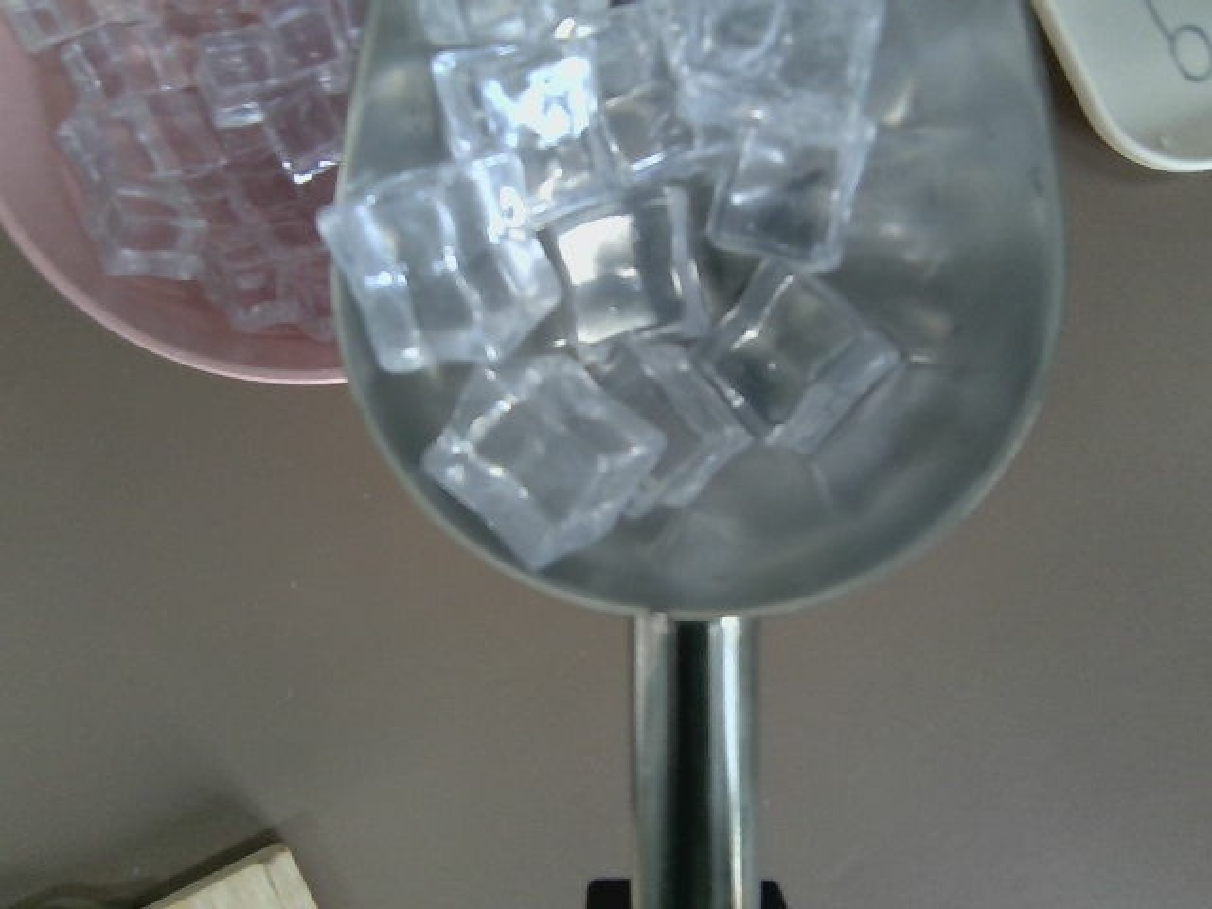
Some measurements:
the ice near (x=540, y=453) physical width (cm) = 3
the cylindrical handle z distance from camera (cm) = 11
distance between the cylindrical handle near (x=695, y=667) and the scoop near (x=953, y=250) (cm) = 7
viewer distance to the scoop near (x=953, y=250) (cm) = 13
